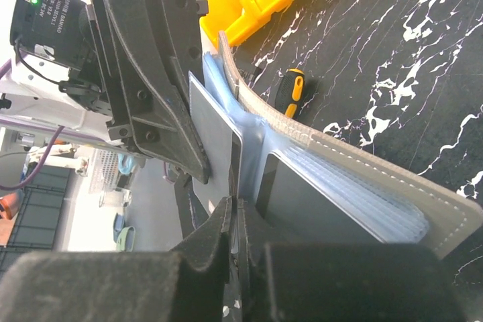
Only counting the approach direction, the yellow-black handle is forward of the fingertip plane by 20.2 centimetres.
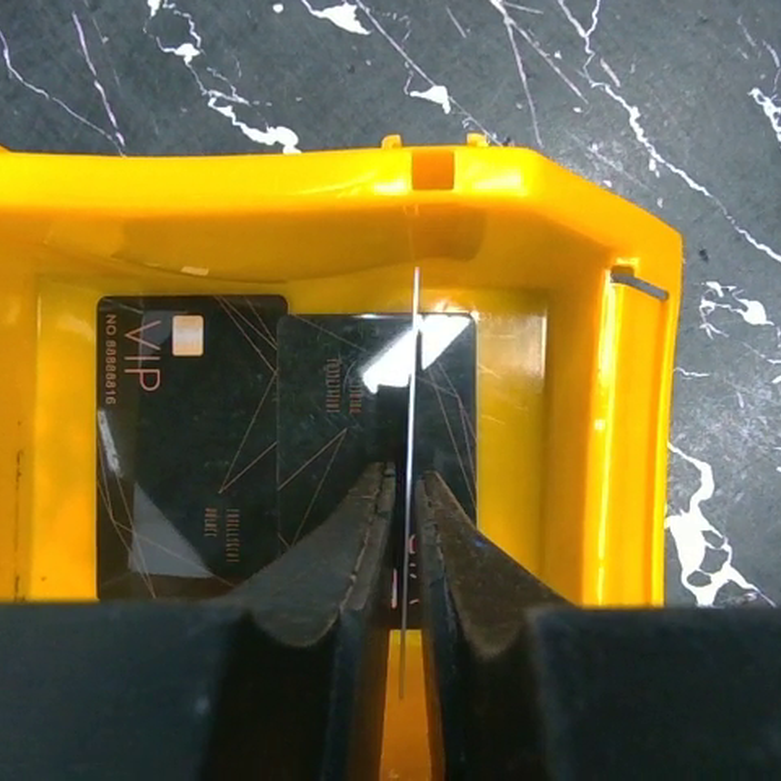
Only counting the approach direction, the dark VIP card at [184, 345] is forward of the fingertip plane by 5.2 centimetres.
